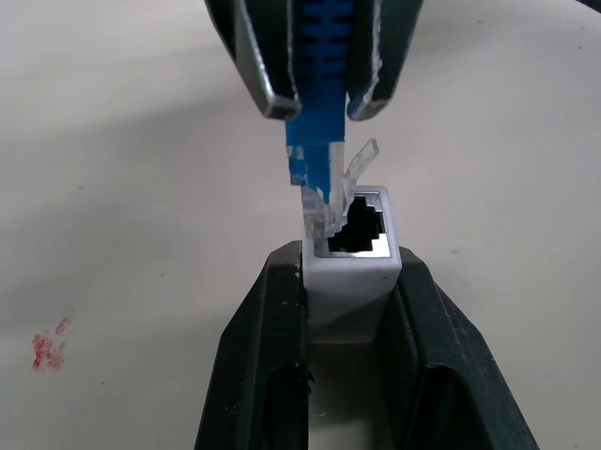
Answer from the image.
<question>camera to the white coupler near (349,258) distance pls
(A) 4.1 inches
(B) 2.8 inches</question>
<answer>(B) 2.8 inches</answer>
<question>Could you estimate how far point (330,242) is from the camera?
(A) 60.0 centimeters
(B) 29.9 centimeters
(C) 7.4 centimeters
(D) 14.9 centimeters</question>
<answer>(C) 7.4 centimeters</answer>
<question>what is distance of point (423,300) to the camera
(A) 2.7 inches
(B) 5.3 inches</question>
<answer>(A) 2.7 inches</answer>
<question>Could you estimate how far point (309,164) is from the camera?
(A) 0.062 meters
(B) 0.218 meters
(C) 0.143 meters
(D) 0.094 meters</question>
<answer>(A) 0.062 meters</answer>
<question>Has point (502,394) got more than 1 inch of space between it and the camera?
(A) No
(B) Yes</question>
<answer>(B) Yes</answer>
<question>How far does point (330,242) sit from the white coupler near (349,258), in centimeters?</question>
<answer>0.5 centimeters</answer>
